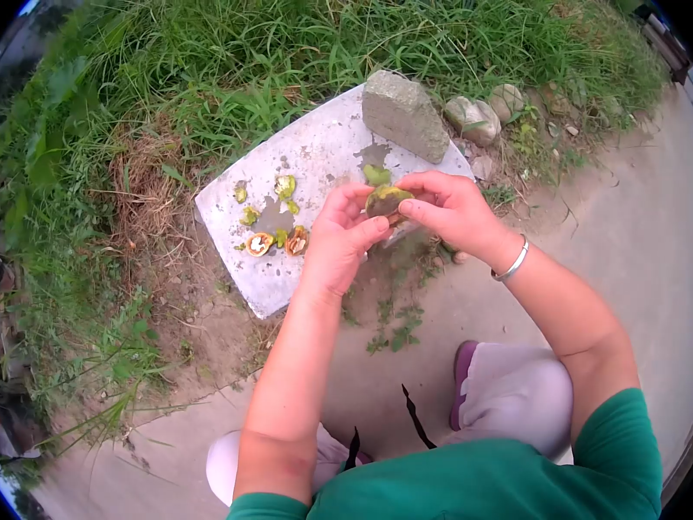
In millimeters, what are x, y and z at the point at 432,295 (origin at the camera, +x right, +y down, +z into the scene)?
(197, 80, 582)

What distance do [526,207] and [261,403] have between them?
0.721 metres

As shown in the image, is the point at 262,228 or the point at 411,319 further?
the point at 411,319

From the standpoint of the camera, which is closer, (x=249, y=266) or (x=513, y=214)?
(x=249, y=266)

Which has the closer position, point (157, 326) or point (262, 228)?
point (262, 228)

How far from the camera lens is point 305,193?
395 millimetres

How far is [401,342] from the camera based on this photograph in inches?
22.18

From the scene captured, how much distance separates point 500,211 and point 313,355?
581 millimetres

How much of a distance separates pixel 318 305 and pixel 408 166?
0.832 ft

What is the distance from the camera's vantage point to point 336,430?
1.836 feet

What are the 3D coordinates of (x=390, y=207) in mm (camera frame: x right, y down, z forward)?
(44, -51, 257)

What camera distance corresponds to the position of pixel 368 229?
26.1 centimetres

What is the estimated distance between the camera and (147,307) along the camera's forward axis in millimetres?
579

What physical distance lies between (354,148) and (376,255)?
26.5cm

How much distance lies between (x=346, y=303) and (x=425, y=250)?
0.706ft

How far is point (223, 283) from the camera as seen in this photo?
0.604 metres

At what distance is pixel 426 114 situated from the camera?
30.9 cm

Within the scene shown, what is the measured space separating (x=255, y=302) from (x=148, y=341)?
0.532m

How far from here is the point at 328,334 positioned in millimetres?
279

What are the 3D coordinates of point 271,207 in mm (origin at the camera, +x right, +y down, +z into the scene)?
(-117, -83, 401)

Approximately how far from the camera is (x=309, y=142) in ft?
1.314
